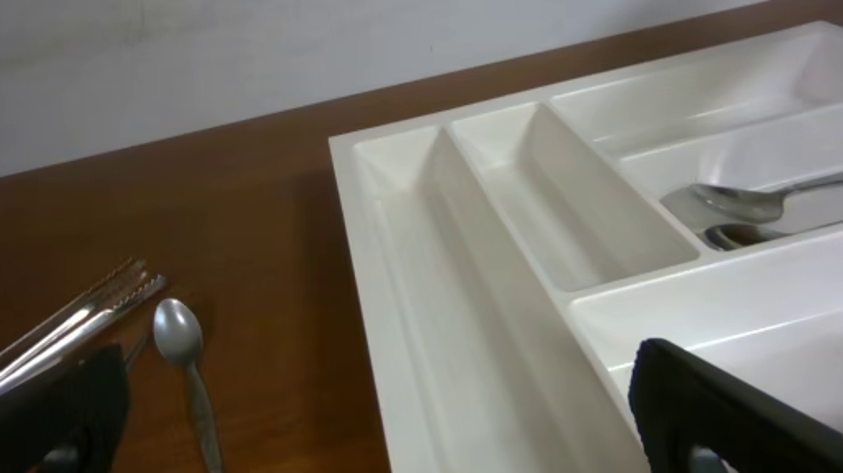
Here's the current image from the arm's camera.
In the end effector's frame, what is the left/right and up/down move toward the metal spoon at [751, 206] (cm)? right 24.3 cm, then down 9.5 cm
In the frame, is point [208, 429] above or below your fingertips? below
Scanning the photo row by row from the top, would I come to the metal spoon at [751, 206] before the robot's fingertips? yes
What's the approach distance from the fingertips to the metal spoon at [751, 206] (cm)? 23.5 cm
